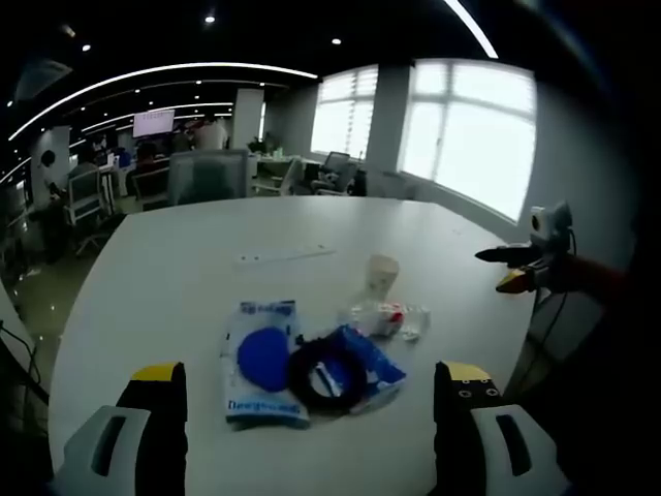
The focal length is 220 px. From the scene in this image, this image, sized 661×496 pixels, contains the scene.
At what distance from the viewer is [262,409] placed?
223 mm

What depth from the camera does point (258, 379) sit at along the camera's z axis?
263 mm

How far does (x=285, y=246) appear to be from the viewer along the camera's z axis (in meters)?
0.723

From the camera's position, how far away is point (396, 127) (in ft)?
8.176

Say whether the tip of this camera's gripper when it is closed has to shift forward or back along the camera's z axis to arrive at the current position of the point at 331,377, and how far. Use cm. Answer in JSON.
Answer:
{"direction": "forward", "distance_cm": 15.2}

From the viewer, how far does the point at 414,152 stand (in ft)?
7.939

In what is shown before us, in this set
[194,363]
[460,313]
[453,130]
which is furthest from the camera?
[453,130]

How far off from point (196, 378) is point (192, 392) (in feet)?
0.088

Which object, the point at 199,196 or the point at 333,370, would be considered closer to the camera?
the point at 333,370

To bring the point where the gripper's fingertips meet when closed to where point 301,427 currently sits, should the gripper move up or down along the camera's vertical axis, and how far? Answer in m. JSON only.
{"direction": "down", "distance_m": 0.163}

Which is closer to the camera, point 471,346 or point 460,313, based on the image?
point 471,346

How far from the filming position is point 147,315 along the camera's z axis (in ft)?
1.225

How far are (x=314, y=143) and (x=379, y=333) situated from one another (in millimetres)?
4609

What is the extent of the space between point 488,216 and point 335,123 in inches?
122.75

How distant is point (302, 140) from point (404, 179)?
2.908 metres

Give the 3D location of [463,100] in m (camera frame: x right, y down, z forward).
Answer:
(1.613, -1.814, 1.568)

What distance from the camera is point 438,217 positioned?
116.9cm

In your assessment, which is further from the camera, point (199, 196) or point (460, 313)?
point (199, 196)

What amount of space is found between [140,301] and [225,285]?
25.1 cm

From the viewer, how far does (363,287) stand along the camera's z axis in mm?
510

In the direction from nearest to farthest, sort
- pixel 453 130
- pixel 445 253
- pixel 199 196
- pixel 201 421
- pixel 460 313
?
pixel 201 421 → pixel 460 313 → pixel 445 253 → pixel 199 196 → pixel 453 130

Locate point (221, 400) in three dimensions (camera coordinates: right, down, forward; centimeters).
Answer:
(-14.2, 20.0, 24.1)

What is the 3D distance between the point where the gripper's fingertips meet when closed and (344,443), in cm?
19.2

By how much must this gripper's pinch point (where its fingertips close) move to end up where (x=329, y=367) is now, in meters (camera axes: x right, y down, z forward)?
(0.015, 0.104, 0.165)

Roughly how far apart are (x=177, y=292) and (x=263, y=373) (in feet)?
1.153

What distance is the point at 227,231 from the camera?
0.846m

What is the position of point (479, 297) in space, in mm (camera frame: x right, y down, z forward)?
(418, 96, 459)
